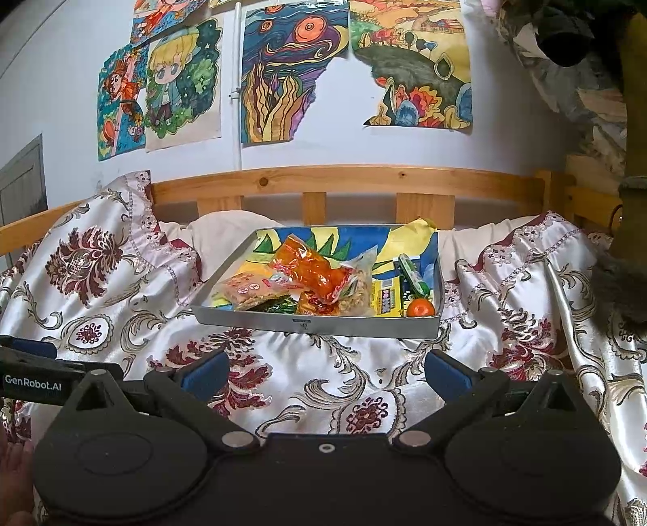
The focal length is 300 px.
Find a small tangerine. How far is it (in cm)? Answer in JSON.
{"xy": [421, 308], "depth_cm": 34.1}
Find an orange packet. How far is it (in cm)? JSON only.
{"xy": [309, 273], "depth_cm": 41.0}
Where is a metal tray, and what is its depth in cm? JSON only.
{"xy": [316, 324], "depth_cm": 37.3}
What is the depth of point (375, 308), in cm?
38.2
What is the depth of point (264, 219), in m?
0.630
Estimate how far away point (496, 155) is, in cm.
55.4
